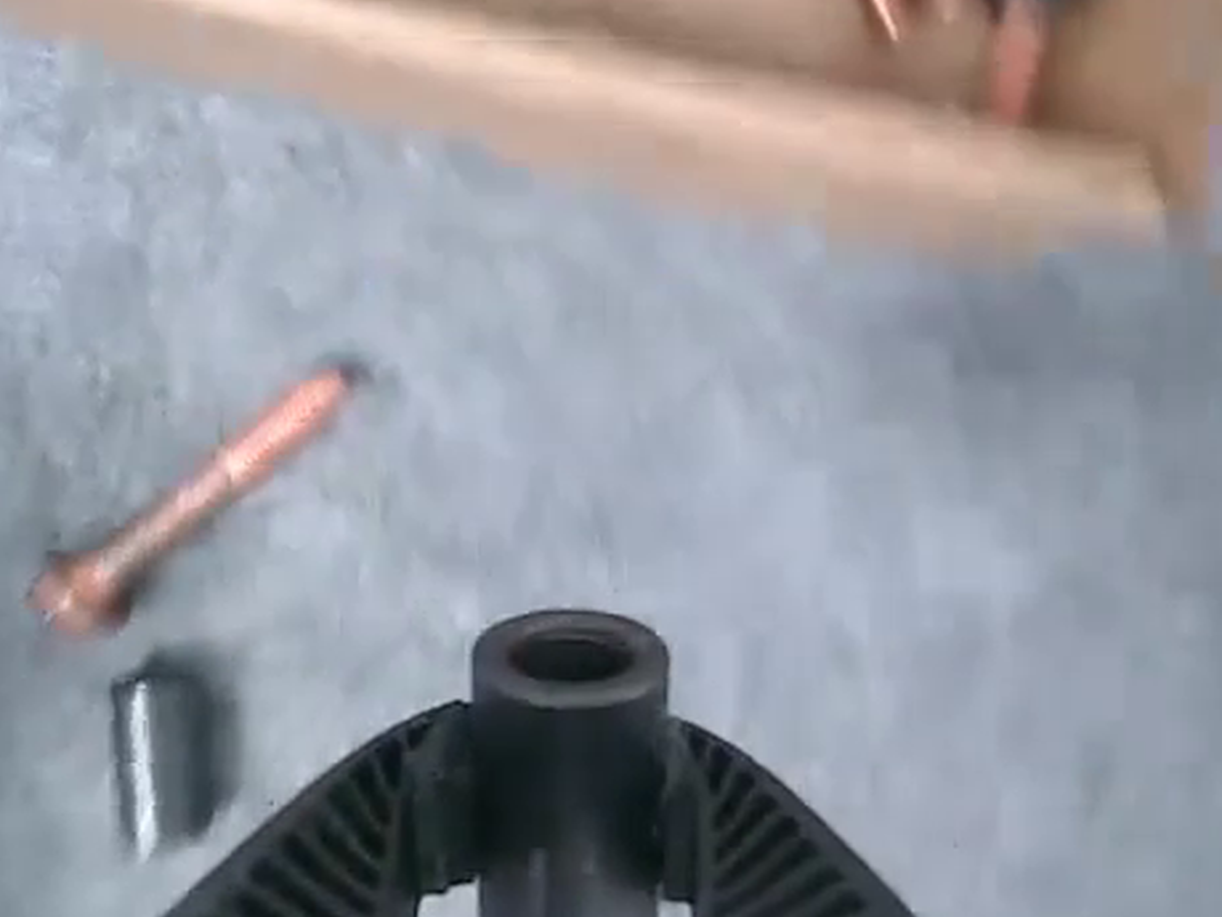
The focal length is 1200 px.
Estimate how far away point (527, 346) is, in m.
0.236
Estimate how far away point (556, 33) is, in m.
0.230
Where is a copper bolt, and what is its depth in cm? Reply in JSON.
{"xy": [78, 591], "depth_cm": 22.8}
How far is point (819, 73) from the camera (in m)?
0.230
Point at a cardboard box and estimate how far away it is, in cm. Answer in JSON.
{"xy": [758, 51], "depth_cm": 23.0}
